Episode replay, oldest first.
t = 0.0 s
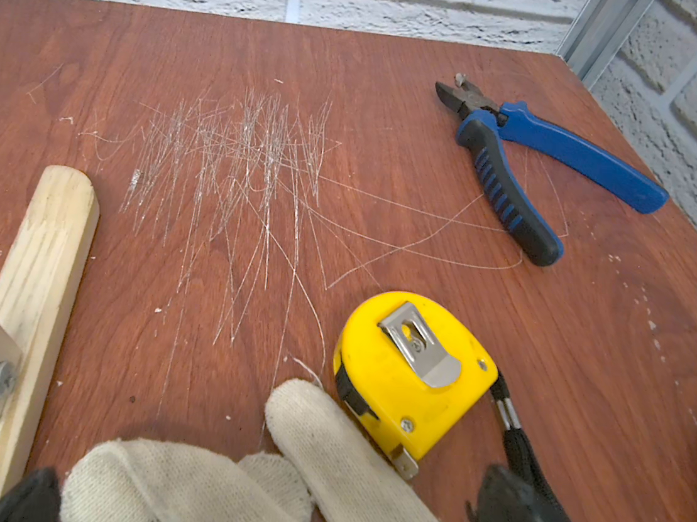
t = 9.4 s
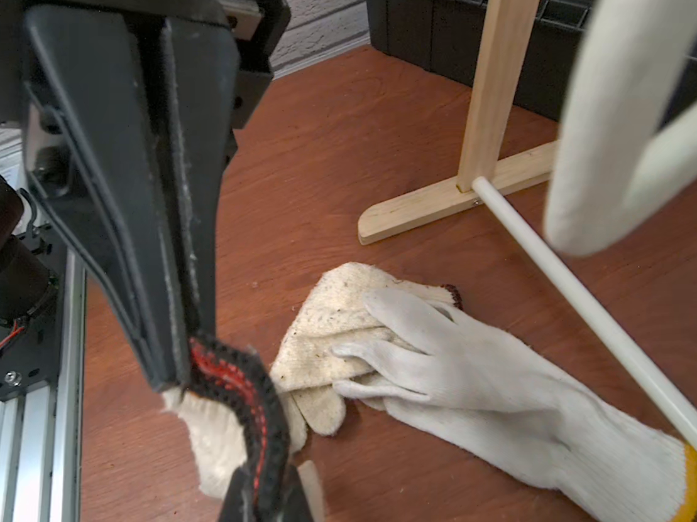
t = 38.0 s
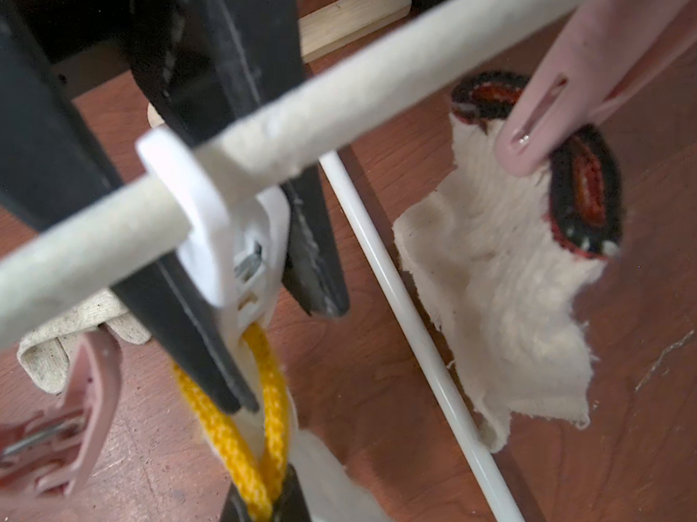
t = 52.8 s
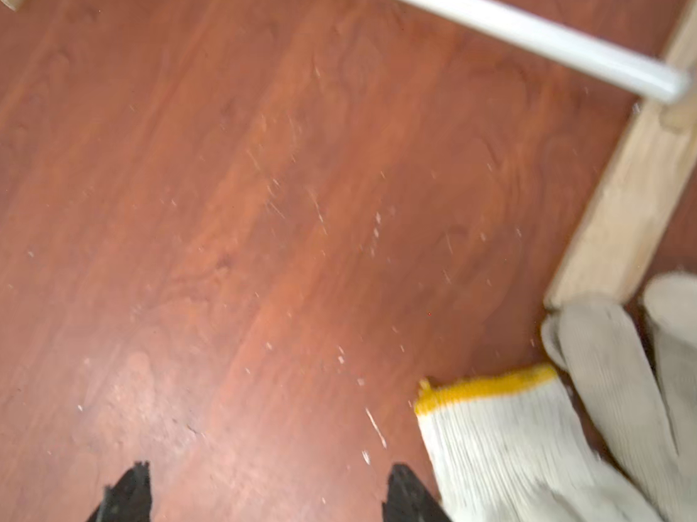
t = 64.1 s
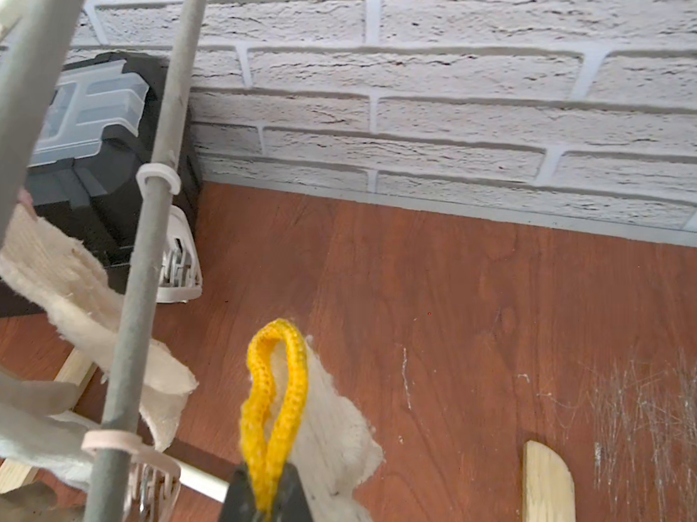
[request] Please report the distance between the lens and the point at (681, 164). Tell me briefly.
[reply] It's about 0.436 m away.
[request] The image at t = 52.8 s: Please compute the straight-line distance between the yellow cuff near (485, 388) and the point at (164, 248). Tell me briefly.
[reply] My estimate is 0.194 m.
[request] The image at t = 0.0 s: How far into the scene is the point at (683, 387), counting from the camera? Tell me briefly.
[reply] About 0.241 m from the camera.
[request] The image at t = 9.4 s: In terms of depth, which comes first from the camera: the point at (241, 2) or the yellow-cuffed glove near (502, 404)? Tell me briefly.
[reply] the point at (241, 2)
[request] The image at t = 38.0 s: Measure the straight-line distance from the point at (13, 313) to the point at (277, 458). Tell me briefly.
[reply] Approximately 0.056 m.
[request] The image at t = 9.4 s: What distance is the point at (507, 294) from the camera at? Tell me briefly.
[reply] The camera is 0.352 m from the point at (507, 294).
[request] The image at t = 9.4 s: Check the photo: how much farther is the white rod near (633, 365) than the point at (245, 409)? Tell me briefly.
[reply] It's 0.202 m deeper.
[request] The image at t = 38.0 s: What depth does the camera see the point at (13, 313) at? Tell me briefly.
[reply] Around 0.044 m.
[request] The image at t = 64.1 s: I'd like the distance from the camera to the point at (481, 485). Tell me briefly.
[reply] About 0.351 m from the camera.
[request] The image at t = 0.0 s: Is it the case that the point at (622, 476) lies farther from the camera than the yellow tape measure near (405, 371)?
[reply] yes
